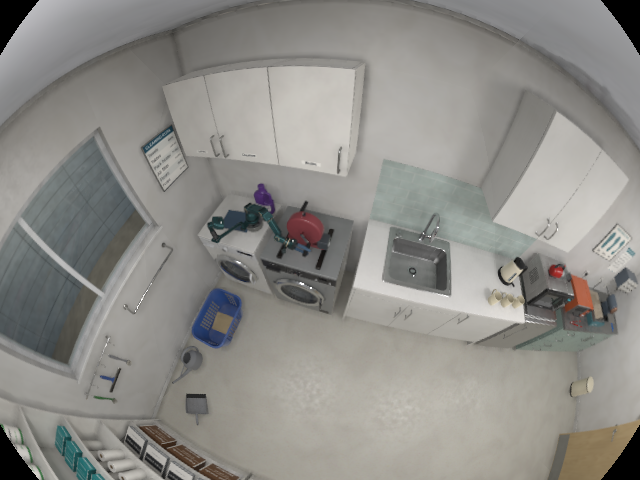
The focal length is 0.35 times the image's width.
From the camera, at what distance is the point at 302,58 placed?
0.92m

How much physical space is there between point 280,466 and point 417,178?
266.1 centimetres

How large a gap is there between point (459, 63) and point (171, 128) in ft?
6.11

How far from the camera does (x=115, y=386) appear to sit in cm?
96.7

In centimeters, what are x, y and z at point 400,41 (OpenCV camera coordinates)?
(39.0, -96.3, 72.5)

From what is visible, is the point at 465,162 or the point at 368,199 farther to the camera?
the point at 368,199

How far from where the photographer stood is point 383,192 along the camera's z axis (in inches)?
59.86

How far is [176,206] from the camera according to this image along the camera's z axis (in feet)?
5.12

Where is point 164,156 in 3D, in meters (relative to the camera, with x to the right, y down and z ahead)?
(-1.139, -0.612, 1.275)

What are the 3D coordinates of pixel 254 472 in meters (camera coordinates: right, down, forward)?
(-0.606, 2.150, 1.180)

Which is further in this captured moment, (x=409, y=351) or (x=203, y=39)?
(x=409, y=351)

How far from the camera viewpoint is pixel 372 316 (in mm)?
1871

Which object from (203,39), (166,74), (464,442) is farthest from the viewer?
(464,442)

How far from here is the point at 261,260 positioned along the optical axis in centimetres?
165.6

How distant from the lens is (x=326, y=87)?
801mm

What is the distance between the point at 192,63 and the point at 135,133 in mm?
628

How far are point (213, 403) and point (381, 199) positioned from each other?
7.920 ft

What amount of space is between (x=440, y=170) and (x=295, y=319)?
1876mm

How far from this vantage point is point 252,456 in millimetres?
1292

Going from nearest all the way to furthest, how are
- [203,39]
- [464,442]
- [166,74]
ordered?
[203,39] < [166,74] < [464,442]

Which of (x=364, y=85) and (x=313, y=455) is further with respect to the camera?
(x=313, y=455)

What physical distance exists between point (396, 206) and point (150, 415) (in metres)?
3.13

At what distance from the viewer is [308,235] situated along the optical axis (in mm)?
1535
